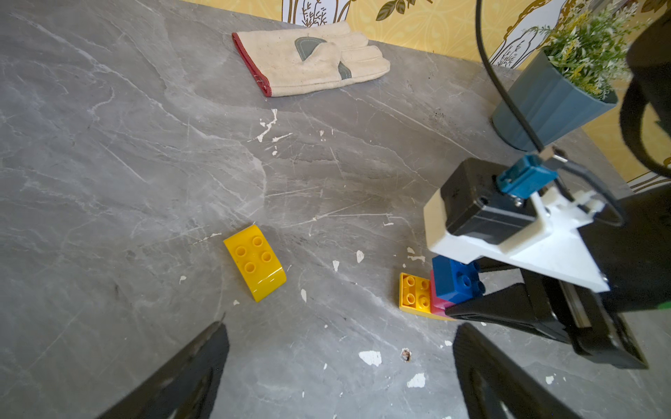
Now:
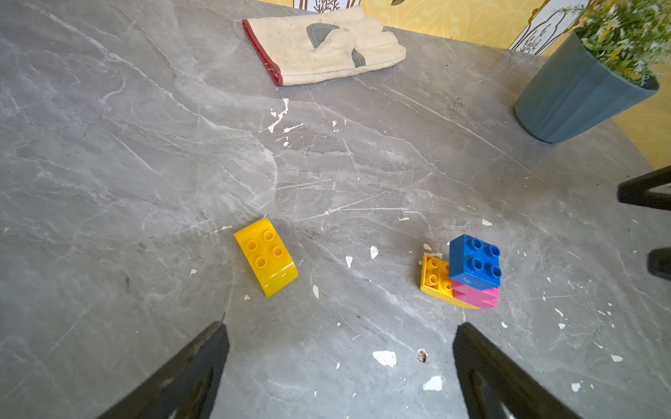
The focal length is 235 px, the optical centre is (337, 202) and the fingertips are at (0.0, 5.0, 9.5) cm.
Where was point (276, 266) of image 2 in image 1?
[265, 271]
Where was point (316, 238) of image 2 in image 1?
[304, 244]
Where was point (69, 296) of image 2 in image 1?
[56, 305]
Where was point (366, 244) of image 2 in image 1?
[352, 249]
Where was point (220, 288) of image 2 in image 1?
[210, 294]
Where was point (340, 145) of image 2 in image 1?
[328, 153]
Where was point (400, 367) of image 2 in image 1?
[385, 366]
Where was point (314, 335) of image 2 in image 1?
[302, 338]
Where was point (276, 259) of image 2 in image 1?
[265, 264]
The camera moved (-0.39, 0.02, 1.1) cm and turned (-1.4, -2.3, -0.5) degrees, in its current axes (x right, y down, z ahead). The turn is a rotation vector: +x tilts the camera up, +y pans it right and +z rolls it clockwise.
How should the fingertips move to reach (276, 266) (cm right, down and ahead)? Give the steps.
Match in image 1: (265, 271)
Lens distortion: small
With the camera's turn undone = (265, 271) rotated by (1.4, 2.3, 0.5) degrees = (275, 263)
Parallax in y = 263 - 266 = -3 px, too small to triangulate
Depth by eye ≈ 20.0 cm
Right of the camera ≈ -5.2 cm
Down from the camera ≈ 5.1 cm
From the fingertips = (right, down, depth) - fingertips = (-5.2, 5.1, 20.0) - (0.0, 5.0, 9.5) = (-5.2, 0.1, 10.5) cm
Is that point where the fingertips would close? no
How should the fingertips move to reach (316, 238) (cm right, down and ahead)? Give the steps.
Match in image 1: (304, 244)
Lens distortion: small
With the camera's turn undone = (304, 244) rotated by (1.4, 2.3, 0.5) degrees = (313, 238)
Parallax in x = 313 - 316 = -3 px, too small to triangulate
Depth by eye ≈ 24.1 cm
Right of the camera ≈ -2.1 cm
Down from the camera ≈ 3.5 cm
From the fingertips = (right, down, depth) - fingertips = (-2.1, 3.5, 24.1) - (0.0, 5.0, 9.5) = (-2.1, -1.5, 14.6) cm
Is that point where the fingertips would close? no
